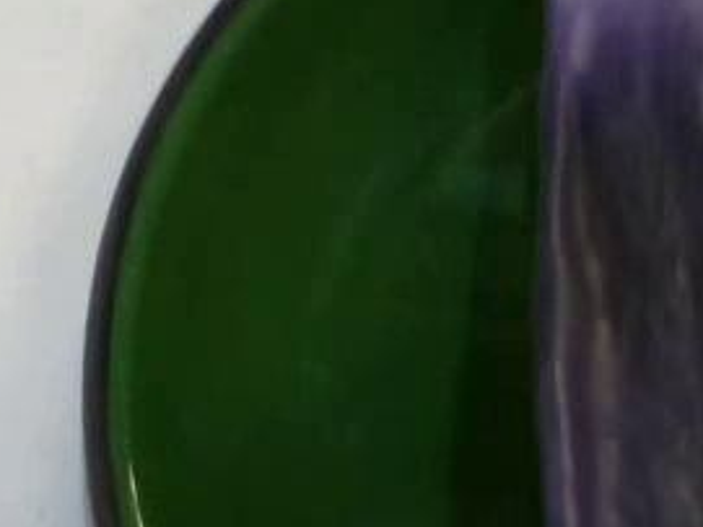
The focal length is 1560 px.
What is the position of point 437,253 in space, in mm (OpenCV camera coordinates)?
(15, -2, 280)

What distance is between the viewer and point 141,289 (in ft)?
0.849

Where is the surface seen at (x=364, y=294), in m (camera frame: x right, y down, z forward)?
(0.002, 0.005, 0.277)

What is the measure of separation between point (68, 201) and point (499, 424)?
0.295 feet

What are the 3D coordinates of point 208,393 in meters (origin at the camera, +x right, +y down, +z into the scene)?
(-0.024, 0.022, 0.261)

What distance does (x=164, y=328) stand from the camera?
0.852 feet

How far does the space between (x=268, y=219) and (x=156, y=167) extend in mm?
23

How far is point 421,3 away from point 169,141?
55 millimetres

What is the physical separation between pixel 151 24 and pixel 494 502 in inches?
4.53

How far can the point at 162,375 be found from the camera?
25.6 cm

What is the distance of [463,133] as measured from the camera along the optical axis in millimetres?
288

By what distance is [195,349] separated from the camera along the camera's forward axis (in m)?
0.262

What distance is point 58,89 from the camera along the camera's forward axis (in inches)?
11.91

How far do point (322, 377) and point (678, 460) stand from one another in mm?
111

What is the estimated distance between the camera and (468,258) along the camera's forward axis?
0.280 meters

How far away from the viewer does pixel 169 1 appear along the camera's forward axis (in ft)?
1.014

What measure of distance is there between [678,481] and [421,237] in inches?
4.75

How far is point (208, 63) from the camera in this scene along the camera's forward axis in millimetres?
273
